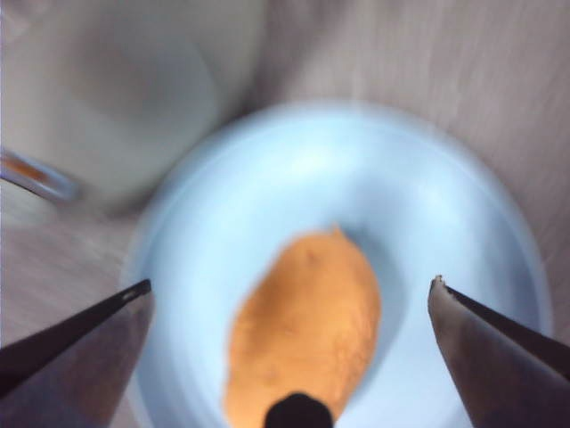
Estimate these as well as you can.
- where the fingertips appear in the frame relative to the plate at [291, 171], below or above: below
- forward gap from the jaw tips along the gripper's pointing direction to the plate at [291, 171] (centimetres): 10
